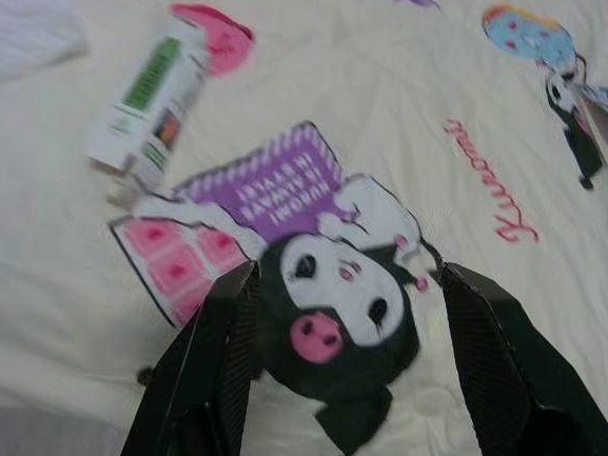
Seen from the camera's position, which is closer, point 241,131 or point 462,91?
point 241,131

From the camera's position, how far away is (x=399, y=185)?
37.3 centimetres

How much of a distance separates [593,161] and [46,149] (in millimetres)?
544

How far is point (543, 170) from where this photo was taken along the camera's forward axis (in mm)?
436

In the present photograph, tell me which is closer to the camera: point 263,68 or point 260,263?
point 260,263

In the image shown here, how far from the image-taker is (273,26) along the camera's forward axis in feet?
1.239

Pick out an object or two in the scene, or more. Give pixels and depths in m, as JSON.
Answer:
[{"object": "tube box", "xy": [149, 102], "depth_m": 0.285}]

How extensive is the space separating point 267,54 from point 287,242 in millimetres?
173

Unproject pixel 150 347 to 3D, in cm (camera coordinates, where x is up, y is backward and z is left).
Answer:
(-8.2, -28.9, 10.4)

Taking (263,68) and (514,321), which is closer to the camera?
(514,321)

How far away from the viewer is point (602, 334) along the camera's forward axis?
1.239ft

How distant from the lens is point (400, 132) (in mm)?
397

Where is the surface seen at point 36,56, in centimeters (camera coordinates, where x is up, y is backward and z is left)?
(11.5, -28.0, 17.9)

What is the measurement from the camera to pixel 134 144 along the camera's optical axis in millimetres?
270

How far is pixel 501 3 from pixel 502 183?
11.86 inches

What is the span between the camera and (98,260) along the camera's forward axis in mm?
273

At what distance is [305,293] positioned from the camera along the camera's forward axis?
30.9 centimetres

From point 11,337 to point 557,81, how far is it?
624mm
